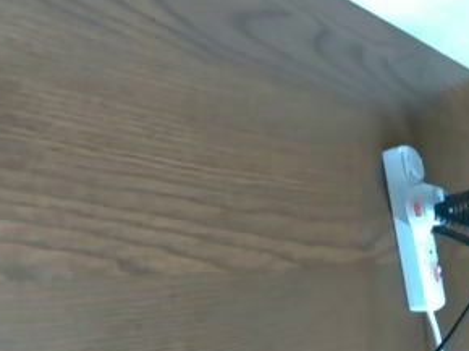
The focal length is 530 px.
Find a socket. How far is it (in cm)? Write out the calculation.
Pixel: (416, 225)
Edge pixels: (407, 146), (437, 310)
Apparent size = √((437 - 407)² + (310 - 146)²) = 167 px
True size ≈ 20.6 cm
Distance from the camera = focal length × true size / apparent size = 530 × 20.6 / 167 = 65.4 cm
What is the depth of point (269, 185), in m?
0.511
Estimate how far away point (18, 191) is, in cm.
33.5
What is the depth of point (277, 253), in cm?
49.9
